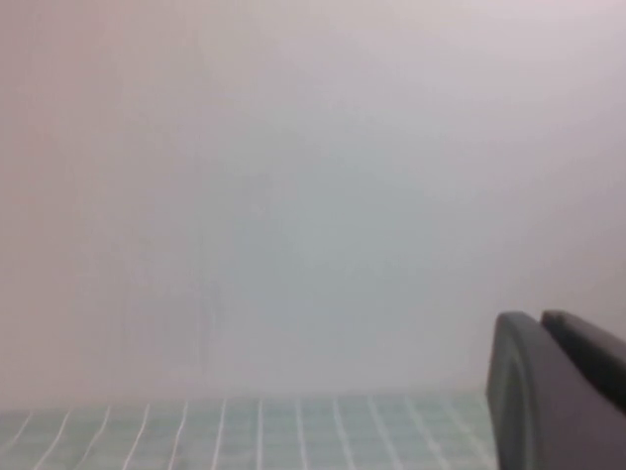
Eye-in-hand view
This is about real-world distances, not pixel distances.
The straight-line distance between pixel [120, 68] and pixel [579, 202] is 49.6 centimeters.
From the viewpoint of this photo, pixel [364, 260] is 64.6 centimeters away.
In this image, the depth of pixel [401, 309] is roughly 66.0 centimeters.
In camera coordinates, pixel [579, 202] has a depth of 65.4 centimeters.
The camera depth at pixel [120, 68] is 58.6 centimeters.
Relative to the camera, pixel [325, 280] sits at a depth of 64.7 centimeters.
